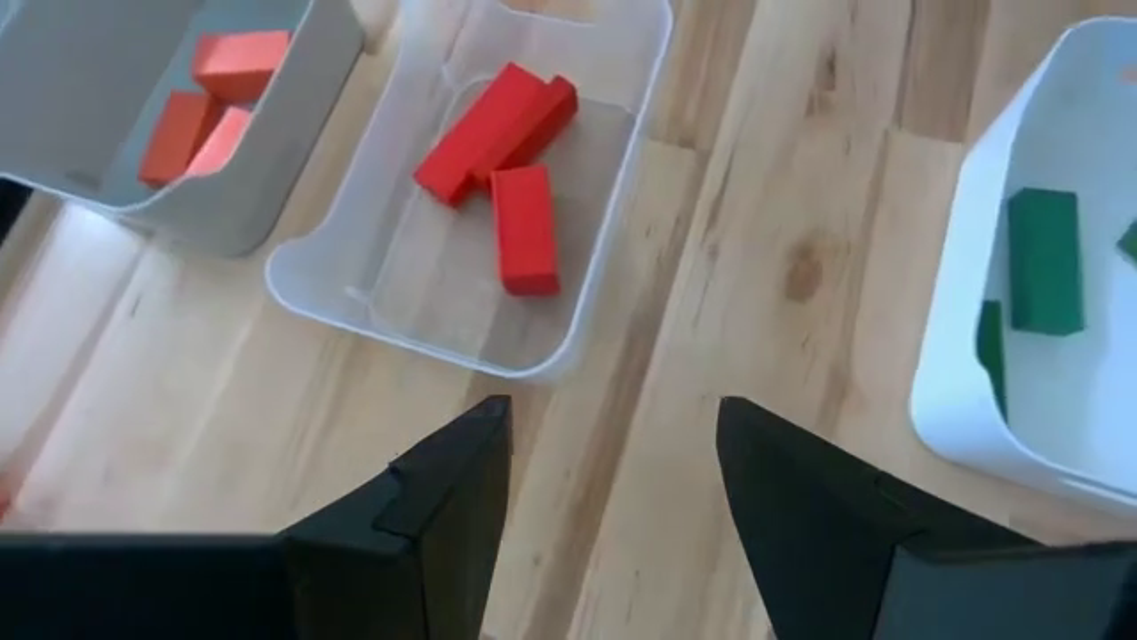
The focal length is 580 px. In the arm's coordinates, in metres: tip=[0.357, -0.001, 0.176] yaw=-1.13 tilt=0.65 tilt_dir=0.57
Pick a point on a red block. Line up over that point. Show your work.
Red block: at (523, 192)
Going straight down, the gripper lands at: (632, 474)
Offset right in the picture ≈ -0.052 m
Offset up in the picture ≈ 0.141 m
Picture right, in the arm's axes = (cos(yaw), sin(yaw)) = (cos(-1.13), sin(-1.13)) = (0.427, -0.904)
Picture up, in the arm's axes = (-sin(yaw), cos(yaw)) = (0.904, 0.427)
Move = offset right × picture right + offset up × picture up = -0.052 × (0.427, -0.904) + 0.141 × (0.904, 0.427) = (0.105, 0.107) m
Goal = tip + move = (0.357, -0.001) + (0.105, 0.107) = (0.462, 0.106) m
Distance to move = √(0.105² + 0.107²) = 0.150 m
Lined up to begin with (within 0.02 m)? 0.150 ≥ 0.02, so no
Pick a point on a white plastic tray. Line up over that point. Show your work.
White plastic tray: at (388, 274)
Going straight down, the gripper lands at: (632, 474)
Offset right in the picture ≈ -0.136 m
Offset up in the picture ≈ 0.112 m
Picture right, in the arm's axes = (cos(yaw), sin(yaw)) = (cos(-1.13), sin(-1.13)) = (0.427, -0.904)
Picture up, in the arm's axes = (-sin(yaw), cos(yaw)) = (0.904, 0.427)
Move = offset right × picture right + offset up × picture up = -0.136 × (0.427, -0.904) + 0.112 × (0.904, 0.427) = (0.043, 0.171) m
Goal = tip + move = (0.357, -0.001) + (0.043, 0.171) = (0.400, 0.170) m
Distance to move = √(0.043² + 0.171²) = 0.176 m
Lined up to begin with (within 0.02 m)? 0.176 ≥ 0.02, so no
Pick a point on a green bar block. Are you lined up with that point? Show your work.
Green bar block: at (1049, 310)
Going straight down, the gripper lands at: (632, 474)
Offset right in the picture ≈ 0.206 m
Offset up in the picture ≈ 0.074 m
Picture right, in the arm's axes = (cos(yaw), sin(yaw)) = (cos(-1.13), sin(-1.13)) = (0.427, -0.904)
Picture up, in the arm's axes = (-sin(yaw), cos(yaw)) = (0.904, 0.427)
Move = offset right × picture right + offset up × picture up = 0.206 × (0.427, -0.904) + 0.074 × (0.904, 0.427) = (0.155, -0.155) m
Goal = tip + move = (0.357, -0.001) + (0.155, -0.155) = (0.512, -0.156) m
Distance to move = √(0.155² + (-0.155)²) = 0.219 m
Lined up (within 0.02 m)? 0.219 ≥ 0.02, so no
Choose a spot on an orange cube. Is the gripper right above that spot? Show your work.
Orange cube: at (238, 59)
Going straight down, the gripper lands at: (632, 474)
Offset right in the picture ≈ -0.226 m
Offset up in the picture ≈ 0.239 m
Picture right, in the arm's axes = (cos(yaw), sin(yaw)) = (cos(-1.13), sin(-1.13)) = (0.427, -0.904)
Picture up, in the arm's axes = (-sin(yaw), cos(yaw)) = (0.904, 0.427)
Move = offset right × picture right + offset up × picture up = -0.226 × (0.427, -0.904) + 0.239 × (0.904, 0.427) = (0.120, 0.306) m
Goal = tip + move = (0.357, -0.001) + (0.120, 0.306) = (0.477, 0.305) m
Distance to move = √(0.120² + 0.306²) = 0.329 m
Lined up (within 0.02 m)? 0.329 ≥ 0.02, so no
